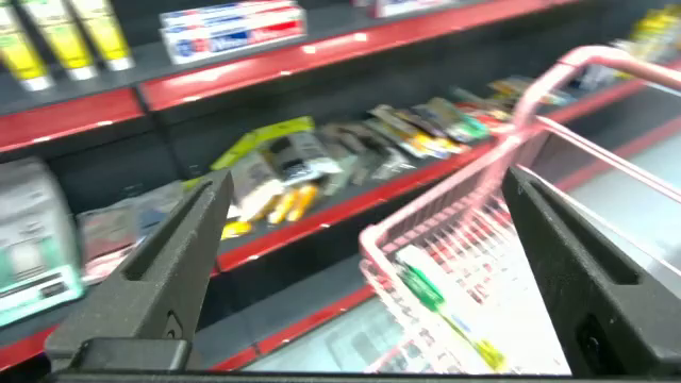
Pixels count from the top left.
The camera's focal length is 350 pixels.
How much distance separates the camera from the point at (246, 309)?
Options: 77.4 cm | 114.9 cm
114.9 cm
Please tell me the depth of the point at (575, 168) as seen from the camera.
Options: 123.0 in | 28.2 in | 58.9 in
58.9 in
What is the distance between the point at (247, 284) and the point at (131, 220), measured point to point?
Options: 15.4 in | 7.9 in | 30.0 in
15.4 in
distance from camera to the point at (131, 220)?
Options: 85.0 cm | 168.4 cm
85.0 cm
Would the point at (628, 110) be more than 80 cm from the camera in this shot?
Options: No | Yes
Yes
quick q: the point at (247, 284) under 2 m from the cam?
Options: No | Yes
Yes
